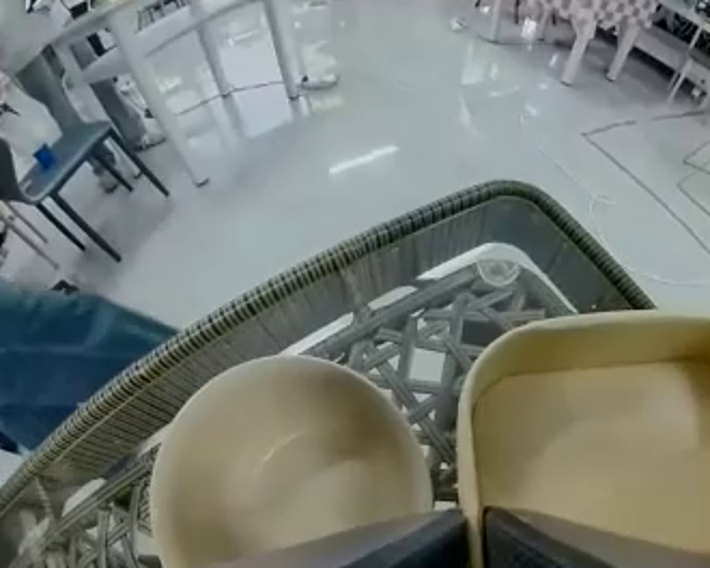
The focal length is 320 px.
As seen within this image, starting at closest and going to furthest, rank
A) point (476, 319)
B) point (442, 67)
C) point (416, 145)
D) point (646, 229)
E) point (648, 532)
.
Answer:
point (648, 532)
point (476, 319)
point (646, 229)
point (416, 145)
point (442, 67)

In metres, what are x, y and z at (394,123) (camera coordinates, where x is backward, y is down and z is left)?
(-1.436, -0.718, -0.143)

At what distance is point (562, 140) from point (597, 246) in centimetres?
145.2

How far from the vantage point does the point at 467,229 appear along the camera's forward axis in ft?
0.736

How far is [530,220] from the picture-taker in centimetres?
22.0

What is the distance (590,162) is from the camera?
1163mm

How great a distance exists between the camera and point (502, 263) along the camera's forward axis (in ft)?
0.680

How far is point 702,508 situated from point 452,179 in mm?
1234

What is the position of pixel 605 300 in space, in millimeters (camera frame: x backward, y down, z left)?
(-182, 5, -172)

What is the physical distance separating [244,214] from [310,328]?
44.93 inches

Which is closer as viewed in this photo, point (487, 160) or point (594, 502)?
point (594, 502)

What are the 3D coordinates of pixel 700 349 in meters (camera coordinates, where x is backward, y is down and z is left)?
(-0.100, 0.025, -0.171)

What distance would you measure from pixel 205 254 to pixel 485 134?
1199mm

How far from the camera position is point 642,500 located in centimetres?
8.7

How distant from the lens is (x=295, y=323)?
8.47 inches

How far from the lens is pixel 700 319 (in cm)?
9.4

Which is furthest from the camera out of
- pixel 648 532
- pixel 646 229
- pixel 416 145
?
pixel 416 145

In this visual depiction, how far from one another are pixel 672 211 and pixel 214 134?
2.157 meters

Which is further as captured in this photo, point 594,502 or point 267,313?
point 267,313

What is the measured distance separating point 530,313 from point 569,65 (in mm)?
2148

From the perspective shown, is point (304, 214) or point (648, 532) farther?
point (304, 214)

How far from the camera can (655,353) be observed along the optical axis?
4.34 inches

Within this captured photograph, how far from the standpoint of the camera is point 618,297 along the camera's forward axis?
0.176 m
